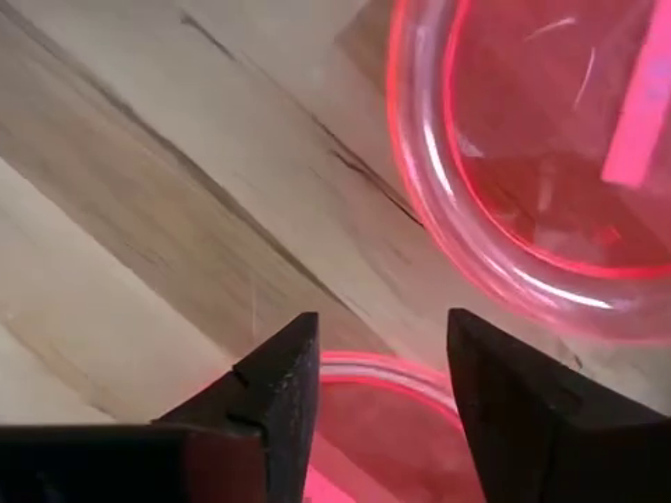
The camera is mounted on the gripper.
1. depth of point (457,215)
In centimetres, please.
Estimated at 14.4 cm.
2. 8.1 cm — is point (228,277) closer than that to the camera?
nope
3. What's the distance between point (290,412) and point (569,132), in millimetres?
They're about 118 mm apart.
